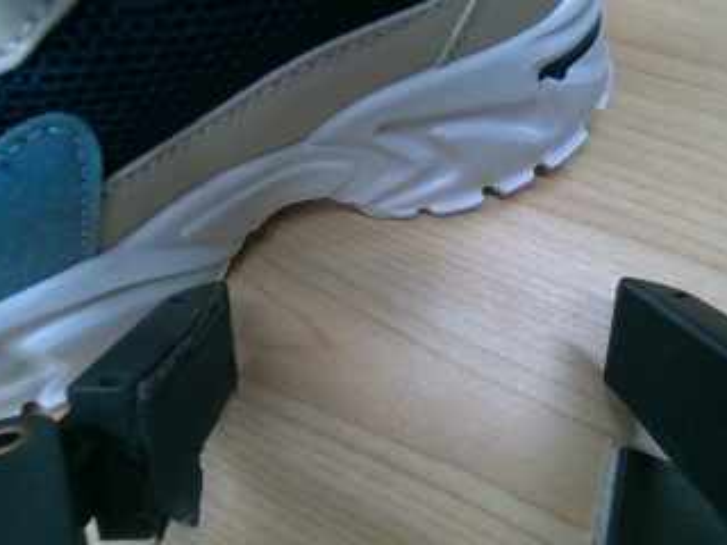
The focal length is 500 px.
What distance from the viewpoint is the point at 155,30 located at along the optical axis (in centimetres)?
6.4

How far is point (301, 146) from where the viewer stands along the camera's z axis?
3.89 inches

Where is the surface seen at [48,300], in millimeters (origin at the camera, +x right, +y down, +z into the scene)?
(-56, 5, 90)

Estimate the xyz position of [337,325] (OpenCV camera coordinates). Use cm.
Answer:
(-0.6, 1.2, 11.3)

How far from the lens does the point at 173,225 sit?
0.318 feet

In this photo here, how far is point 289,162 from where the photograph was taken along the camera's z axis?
100 mm

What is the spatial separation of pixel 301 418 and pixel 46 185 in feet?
0.208

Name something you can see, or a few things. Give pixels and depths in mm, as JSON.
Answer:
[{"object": "white sole", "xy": [241, 228], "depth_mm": 108}]

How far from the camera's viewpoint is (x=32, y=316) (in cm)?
9.1

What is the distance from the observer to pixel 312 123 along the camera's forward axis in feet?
0.311

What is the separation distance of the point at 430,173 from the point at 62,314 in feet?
0.266

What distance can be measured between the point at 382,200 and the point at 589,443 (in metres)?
0.070

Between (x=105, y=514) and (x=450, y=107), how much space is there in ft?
0.297

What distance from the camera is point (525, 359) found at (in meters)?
0.107

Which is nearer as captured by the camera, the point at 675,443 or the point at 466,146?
the point at 675,443

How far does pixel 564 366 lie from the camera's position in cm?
10.6

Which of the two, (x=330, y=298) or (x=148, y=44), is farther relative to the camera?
(x=330, y=298)
